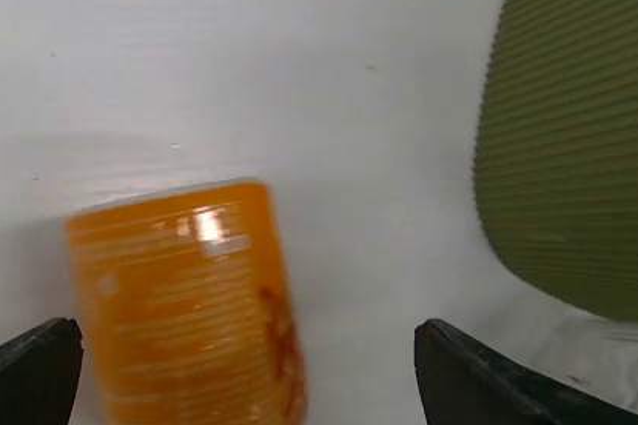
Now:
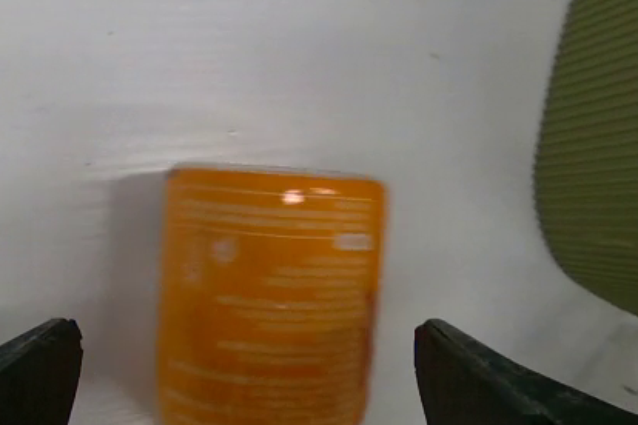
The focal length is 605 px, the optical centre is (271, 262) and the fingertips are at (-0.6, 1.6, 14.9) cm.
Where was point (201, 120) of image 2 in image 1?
[145, 138]
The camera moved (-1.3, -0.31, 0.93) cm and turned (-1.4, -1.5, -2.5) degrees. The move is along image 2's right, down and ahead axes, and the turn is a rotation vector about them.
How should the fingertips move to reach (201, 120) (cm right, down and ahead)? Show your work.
In image 1: (145, 138)
Lens distortion: small
With the camera's turn undone = (145, 138) rotated by (1.4, 1.5, 2.5) degrees = (167, 118)
Shift in x = 167 − 201 = -34 px
Pixels from centre = 167 − 271 = -104 px
Depth = (focal length × move right − pixels from centre × move ahead) / shift = (605 × (-1.3) − (-104) × 0.93) / (-34) = (-786.5 − (-96.72)) / (-34) = -689.78 / (-34) = 20.3 cm
Right of the camera = (x − centre x) × depth / focal length = (201 − 271) × 20.3 / 605 = -2.3 cm
Down from the camera = (y − centre y) × depth / focal length = (120 − 262) × 20.3 / 605 = -4.8 cm
From the fingertips = (right, down, depth) − fingertips = (-2.3, -4.8, 20.3) − (-0.6, 1.6, 14.9) = (-1.7, -6.4, 5.4) cm
Between the fingers? no
